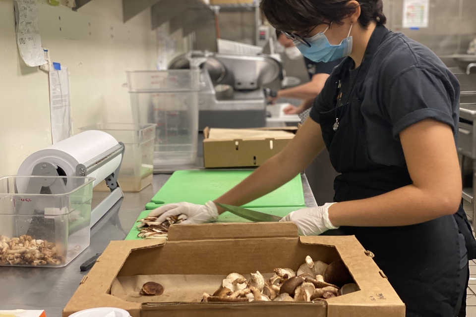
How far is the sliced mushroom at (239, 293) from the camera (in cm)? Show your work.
Edge pixels: (229, 296), (250, 291)
Real size ≈ 3.7 cm
Size in the image = √((250 - 229)² + (296 - 291)²) = 22 px
Focal length ≈ 440 px
Depth = focal length × real size / size in the image = 440 × 3.7 / 22 = 74.0 cm
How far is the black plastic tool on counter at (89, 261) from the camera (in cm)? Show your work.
Edge pixels: (80, 270), (101, 254)
Real size ≈ 6.2 cm
Size in the image = √((101 - 80)² + (270 - 254)²) = 26 px
Depth = focal length × real size / size in the image = 440 × 6.2 / 26 = 104.9 cm
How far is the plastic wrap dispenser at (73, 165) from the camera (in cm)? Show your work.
Edge pixels: (34, 152), (112, 206)
Real size ≈ 28.3 cm
Size in the image = √((112 - 34)² + (206 - 152)²) = 95 px
Depth = focal length × real size / size in the image = 440 × 28.3 / 95 = 131.1 cm
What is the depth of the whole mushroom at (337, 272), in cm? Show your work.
Edge pixels: (324, 279), (348, 270)
Real size ≈ 5.0 cm
Size in the image = √((348 - 324)² + (279 - 270)²) = 26 px
Depth = focal length × real size / size in the image = 440 × 5.0 / 26 = 84.6 cm
